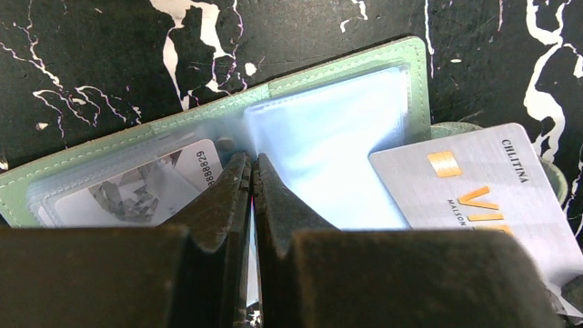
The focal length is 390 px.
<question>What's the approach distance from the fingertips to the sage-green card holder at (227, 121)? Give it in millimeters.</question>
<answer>6 mm</answer>
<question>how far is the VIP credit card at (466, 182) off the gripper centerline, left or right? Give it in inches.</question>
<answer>3.0 in to the right</answer>
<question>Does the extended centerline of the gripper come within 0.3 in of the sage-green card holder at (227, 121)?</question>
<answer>No</answer>
